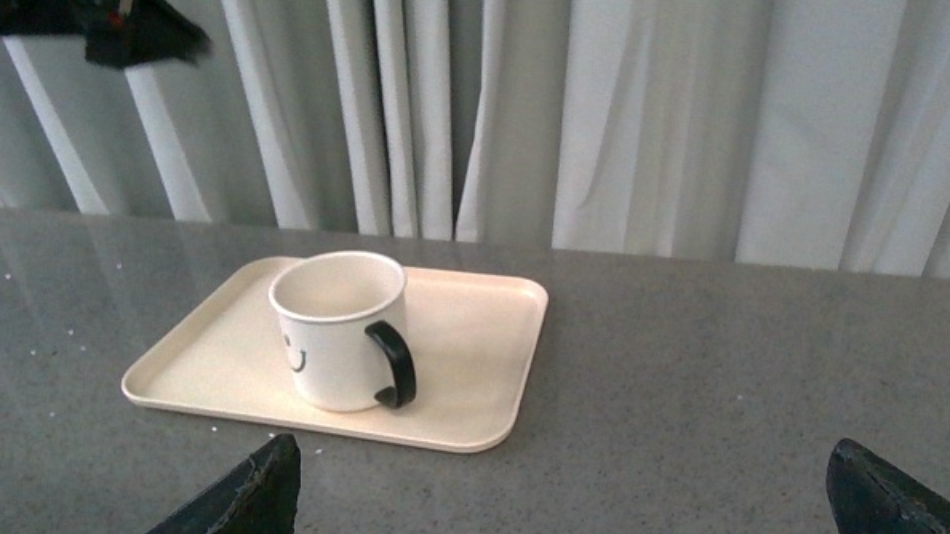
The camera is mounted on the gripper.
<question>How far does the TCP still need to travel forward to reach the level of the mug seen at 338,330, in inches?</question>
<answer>~11.1 inches.</answer>
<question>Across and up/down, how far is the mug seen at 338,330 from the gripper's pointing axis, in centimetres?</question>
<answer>Left 12.4 centimetres; down 15.1 centimetres.</answer>
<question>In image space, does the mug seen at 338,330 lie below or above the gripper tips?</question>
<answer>Above.</answer>
